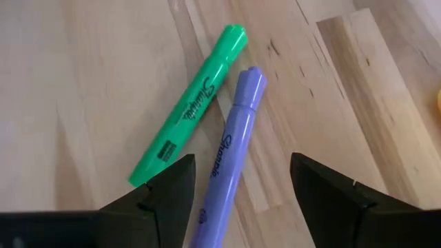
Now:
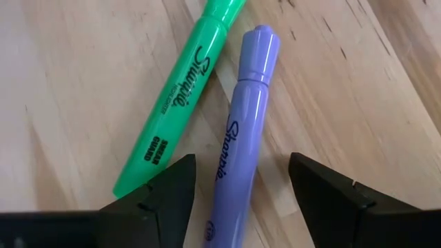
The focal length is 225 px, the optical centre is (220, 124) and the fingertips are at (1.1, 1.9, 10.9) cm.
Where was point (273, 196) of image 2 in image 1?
[251, 195]
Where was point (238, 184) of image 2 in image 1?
[226, 182]
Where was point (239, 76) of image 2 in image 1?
[234, 102]
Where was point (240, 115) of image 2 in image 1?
[233, 131]
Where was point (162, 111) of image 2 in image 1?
[175, 122]
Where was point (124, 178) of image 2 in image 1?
[139, 170]
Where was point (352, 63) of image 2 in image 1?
[317, 101]
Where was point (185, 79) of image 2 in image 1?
[194, 100]
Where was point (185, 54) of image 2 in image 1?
[196, 81]
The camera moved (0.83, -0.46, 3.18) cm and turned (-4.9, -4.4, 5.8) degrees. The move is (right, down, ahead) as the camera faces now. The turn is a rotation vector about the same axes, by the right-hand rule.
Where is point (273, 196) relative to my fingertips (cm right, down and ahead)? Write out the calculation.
In image 1: (251, 195)
Lens distortion: small
Corrected for the turn = (251, 195) rotated by (4.9, 4.4, -5.8) degrees = (274, 171)
Shift in y = 171 - 196 = -25 px
Pixels from centre = 171 - 124 = 47 px
Depth = (focal length * move down - pixels from centre * move ahead) / shift = (225 * (-0.46) - 47 * 3.18) / (-25) = (-103.5 - 149.46) / (-25) = -252.96 / (-25) = 10.1 cm
Right of the camera = (x - centre x) * depth / focal length = (273 - 220) * 10.1 / 225 = 2.4 cm
Down from the camera = (y - centre y) * depth / focal length = (196 - 124) * 10.1 / 225 = 3.2 cm
From the fingertips = (right, down, depth) - fingertips = (2.4, 3.2, 10.1) - (1.1, 1.9, 10.9) = (1.3, 1.3, -0.8) cm
Between the fingers? maybe
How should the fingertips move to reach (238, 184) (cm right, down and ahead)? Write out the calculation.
In image 1: (226, 182)
Lens distortion: small
Corrected for the turn = (226, 182) rotated by (4.9, 4.4, -5.8) degrees = (248, 160)
Shift in y = 160 - 184 = -24 px
Pixels from centre = 160 - 124 = 36 px
Depth = (focal length * move down - pixels from centre * move ahead) / shift = (225 * (-0.46) - 36 * 3.18) / (-24) = (-103.5 - 114.48) / (-24) = -217.98 / (-24) = 9.1 cm
Right of the camera = (x - centre x) * depth / focal length = (238 - 220) * 9.1 / 225 = 0.7 cm
Down from the camera = (y - centre y) * depth / focal length = (184 - 124) * 9.1 / 225 = 2.4 cm
From the fingertips = (right, down, depth) - fingertips = (0.7, 2.4, 9.1) - (1.1, 1.9, 10.9) = (-0.4, 0.5, -1.8) cm
Between the fingers? yes
